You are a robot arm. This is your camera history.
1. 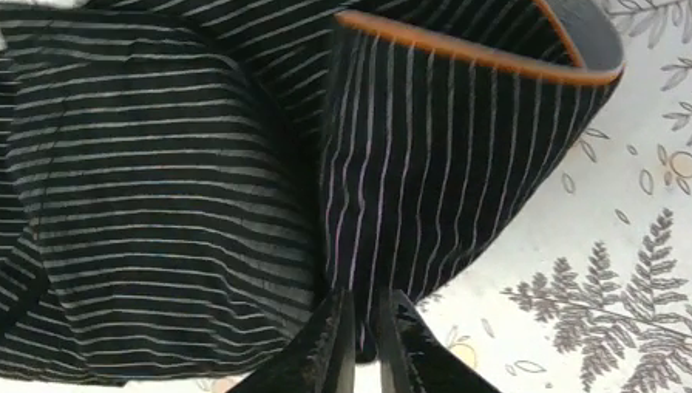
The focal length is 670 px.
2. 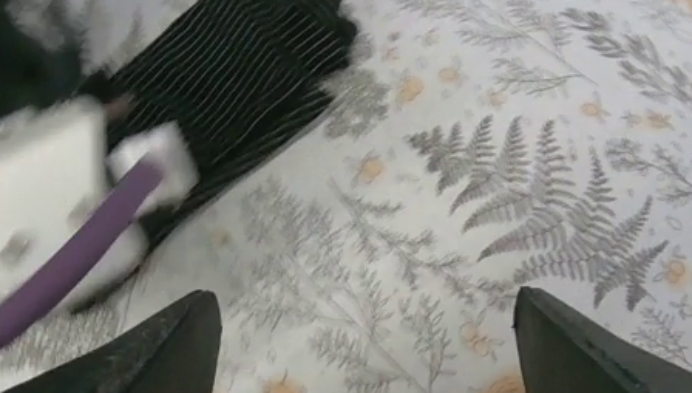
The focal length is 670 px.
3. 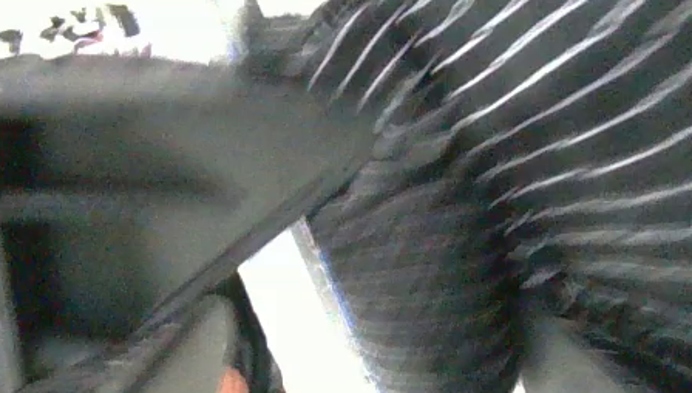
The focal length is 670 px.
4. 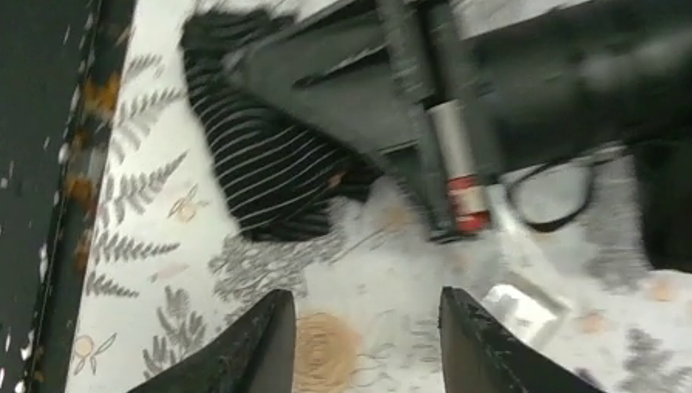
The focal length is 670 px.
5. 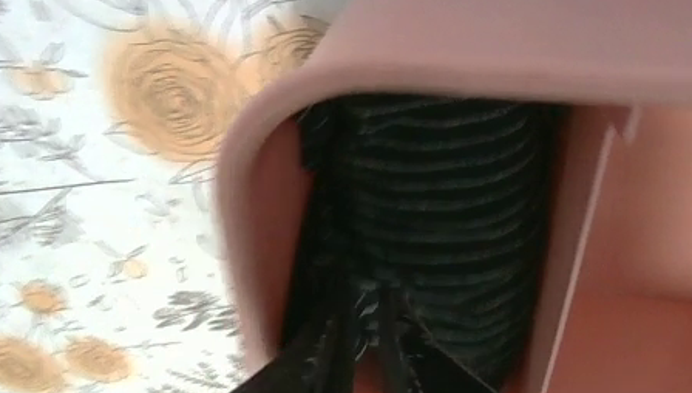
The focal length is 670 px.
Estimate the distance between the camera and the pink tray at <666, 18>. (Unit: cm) ~10.9 cm.
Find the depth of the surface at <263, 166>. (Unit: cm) ~11.2 cm.
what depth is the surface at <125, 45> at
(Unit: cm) ~19.3 cm.
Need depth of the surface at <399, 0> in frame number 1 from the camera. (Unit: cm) ~19.1 cm.
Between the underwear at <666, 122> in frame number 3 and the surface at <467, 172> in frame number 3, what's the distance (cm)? ~4.0 cm.
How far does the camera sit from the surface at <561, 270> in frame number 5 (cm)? ~14.7 cm.
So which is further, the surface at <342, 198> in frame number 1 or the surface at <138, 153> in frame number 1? The surface at <138, 153> in frame number 1.
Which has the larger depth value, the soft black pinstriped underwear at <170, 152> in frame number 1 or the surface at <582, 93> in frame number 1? The soft black pinstriped underwear at <170, 152> in frame number 1.
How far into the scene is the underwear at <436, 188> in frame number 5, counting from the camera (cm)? ~14.1 cm.
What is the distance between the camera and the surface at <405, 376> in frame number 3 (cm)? ~13.4 cm.
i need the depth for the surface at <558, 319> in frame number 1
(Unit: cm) ~20.5 cm.
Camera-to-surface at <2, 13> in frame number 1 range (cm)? ~23.7 cm.
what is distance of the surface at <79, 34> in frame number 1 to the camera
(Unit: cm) ~22.2 cm.
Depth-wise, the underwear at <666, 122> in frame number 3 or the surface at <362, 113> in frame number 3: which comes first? The underwear at <666, 122> in frame number 3.
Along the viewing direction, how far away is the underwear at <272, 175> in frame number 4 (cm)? ~29.1 cm.
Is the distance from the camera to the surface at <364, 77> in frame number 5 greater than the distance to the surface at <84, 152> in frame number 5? No.
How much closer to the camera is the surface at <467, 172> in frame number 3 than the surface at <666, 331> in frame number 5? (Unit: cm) 8.1 cm.
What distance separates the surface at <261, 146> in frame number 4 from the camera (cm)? ~28.8 cm.
